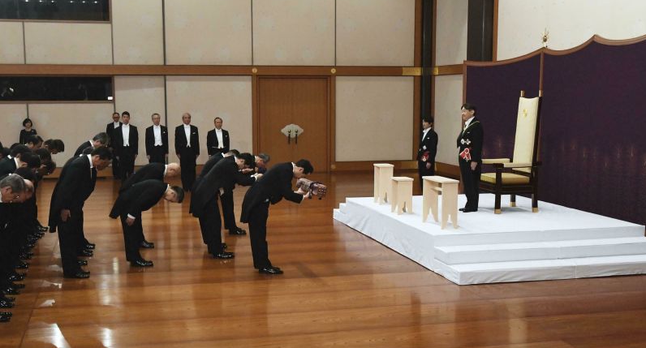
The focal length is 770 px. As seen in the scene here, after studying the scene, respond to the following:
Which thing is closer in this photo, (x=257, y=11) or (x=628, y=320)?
(x=628, y=320)

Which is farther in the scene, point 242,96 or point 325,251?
point 242,96

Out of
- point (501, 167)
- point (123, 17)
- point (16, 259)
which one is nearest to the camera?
point (16, 259)

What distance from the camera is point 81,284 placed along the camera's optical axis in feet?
22.5

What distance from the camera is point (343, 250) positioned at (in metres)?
8.41

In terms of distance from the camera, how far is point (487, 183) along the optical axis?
359 inches

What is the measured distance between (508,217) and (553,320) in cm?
292

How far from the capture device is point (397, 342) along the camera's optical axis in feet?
17.1

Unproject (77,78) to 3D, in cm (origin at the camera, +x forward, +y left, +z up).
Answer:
(1554, 497, 194)

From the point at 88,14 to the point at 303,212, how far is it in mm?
7086

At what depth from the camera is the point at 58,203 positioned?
22.4 feet

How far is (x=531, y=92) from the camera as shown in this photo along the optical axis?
10.7 meters

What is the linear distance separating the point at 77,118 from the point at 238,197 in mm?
4863

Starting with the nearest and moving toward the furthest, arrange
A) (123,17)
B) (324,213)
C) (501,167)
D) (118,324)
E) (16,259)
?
(118,324) → (16,259) → (501,167) → (324,213) → (123,17)

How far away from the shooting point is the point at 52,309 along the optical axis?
6032 mm

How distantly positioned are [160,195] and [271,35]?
9.50 meters

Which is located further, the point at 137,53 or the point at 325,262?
the point at 137,53

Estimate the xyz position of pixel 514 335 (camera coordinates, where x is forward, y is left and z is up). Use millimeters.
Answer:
(5387, -1345, -1137)

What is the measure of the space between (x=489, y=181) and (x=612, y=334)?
12.5 ft

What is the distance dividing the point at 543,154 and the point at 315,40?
7.34 meters

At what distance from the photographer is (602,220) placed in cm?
836

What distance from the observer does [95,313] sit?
233 inches

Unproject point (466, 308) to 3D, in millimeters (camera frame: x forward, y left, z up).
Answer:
(6070, -1136, -1069)
